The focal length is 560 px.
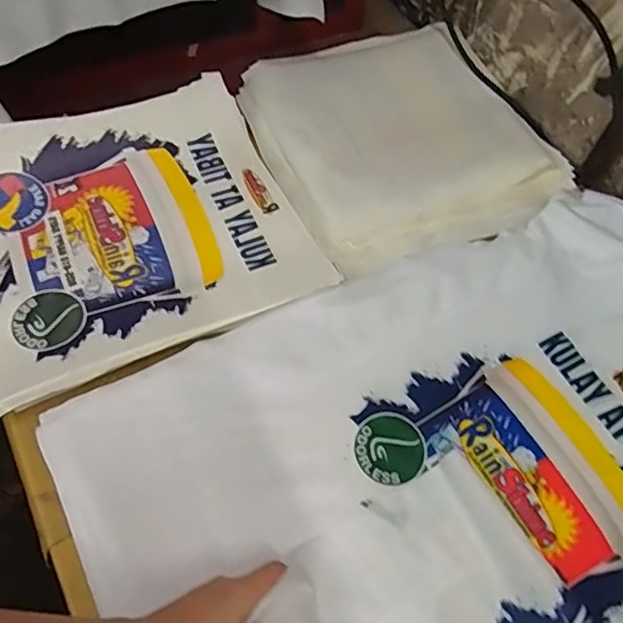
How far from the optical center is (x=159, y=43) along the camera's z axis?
0.744m

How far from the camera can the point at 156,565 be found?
1.527 ft

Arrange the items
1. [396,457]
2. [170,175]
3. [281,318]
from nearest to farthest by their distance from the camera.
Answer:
1. [396,457]
2. [281,318]
3. [170,175]

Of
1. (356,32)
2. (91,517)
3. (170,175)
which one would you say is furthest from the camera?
(356,32)

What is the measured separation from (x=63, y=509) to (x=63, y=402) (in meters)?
0.108

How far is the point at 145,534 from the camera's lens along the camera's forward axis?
48.0cm

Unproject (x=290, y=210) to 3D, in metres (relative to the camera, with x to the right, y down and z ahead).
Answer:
(-0.026, -0.122, 0.683)

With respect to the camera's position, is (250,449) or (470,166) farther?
(470,166)

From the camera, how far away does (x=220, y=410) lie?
0.539 m

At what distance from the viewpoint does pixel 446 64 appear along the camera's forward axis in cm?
81.0

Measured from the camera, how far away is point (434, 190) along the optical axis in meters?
0.739

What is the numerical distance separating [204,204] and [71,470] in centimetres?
33.5

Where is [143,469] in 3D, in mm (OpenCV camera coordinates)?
(-152, 143, 510)

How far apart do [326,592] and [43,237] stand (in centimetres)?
47.7

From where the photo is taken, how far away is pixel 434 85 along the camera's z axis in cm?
79.5

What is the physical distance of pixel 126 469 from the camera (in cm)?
51.1

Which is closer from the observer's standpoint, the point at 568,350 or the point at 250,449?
the point at 250,449

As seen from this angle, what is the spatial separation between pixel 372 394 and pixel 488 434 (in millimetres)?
122

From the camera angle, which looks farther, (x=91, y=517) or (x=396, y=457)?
(x=396, y=457)

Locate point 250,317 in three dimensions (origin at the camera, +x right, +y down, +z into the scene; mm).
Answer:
(-65, 6, 601)

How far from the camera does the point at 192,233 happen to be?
64.9cm

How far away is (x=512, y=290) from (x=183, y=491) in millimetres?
411

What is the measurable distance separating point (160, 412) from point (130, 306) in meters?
0.127
